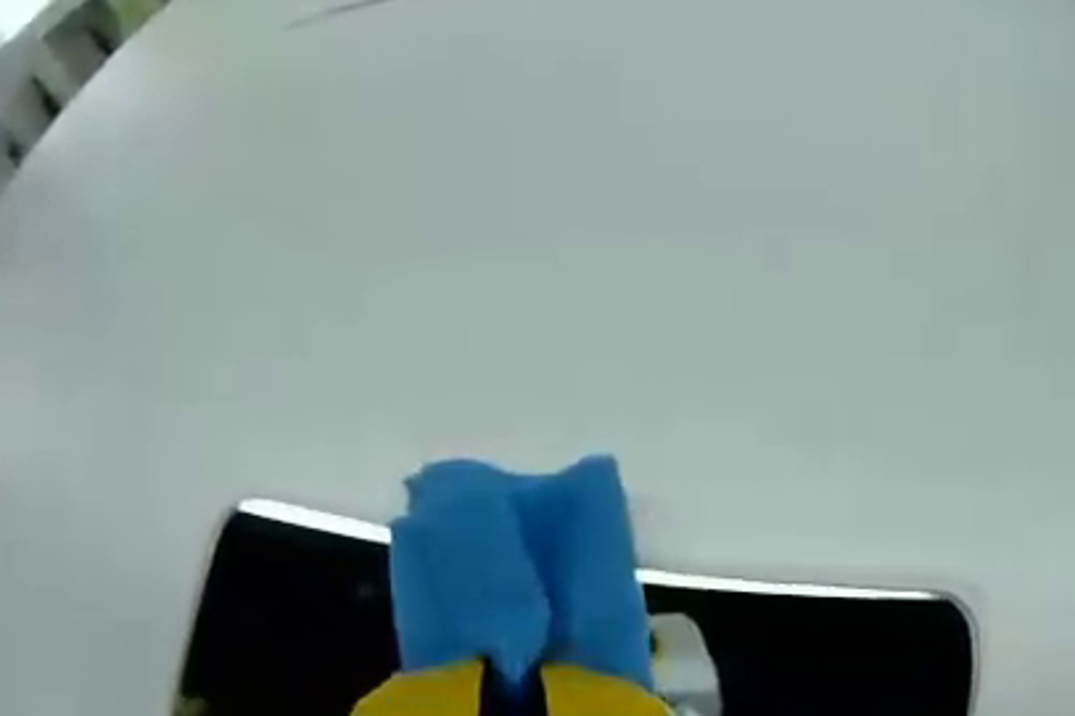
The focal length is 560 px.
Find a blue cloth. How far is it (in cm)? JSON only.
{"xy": [511, 566], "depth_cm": 11.2}
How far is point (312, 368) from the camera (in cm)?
19.0
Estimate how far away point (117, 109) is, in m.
0.417
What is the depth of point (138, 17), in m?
2.252
